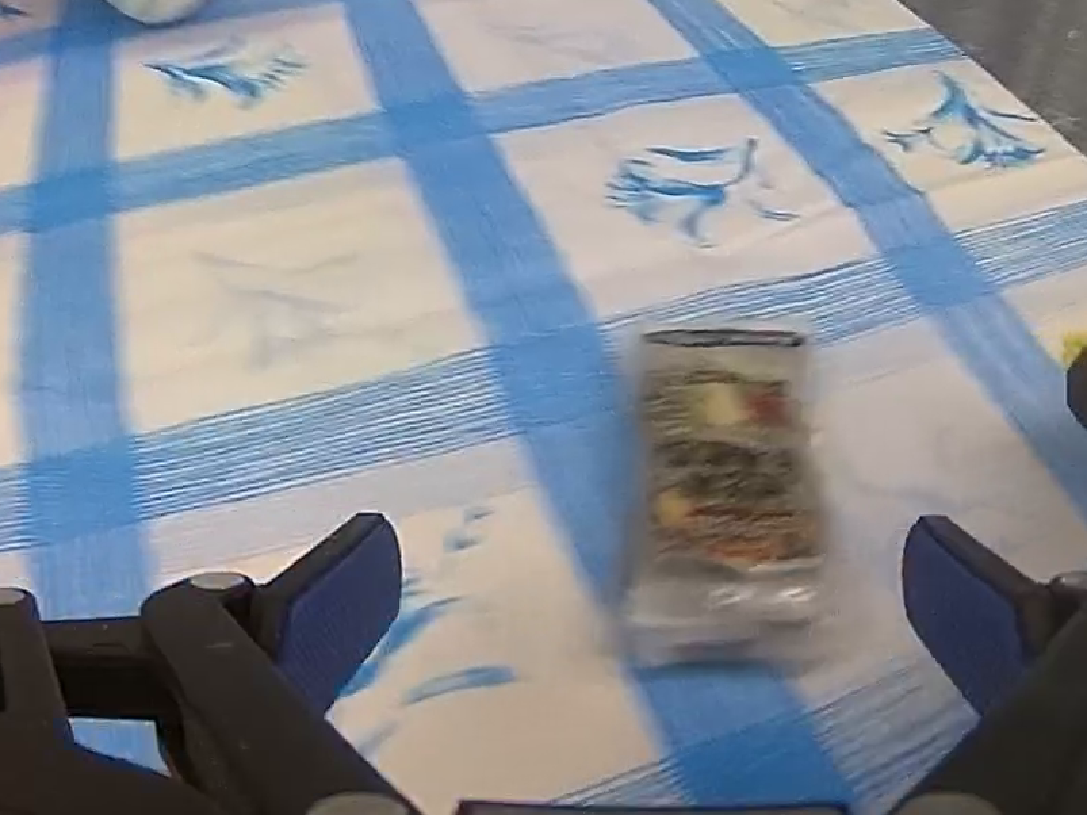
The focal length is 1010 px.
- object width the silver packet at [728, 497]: 4 centimetres
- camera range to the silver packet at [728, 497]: 20 centimetres
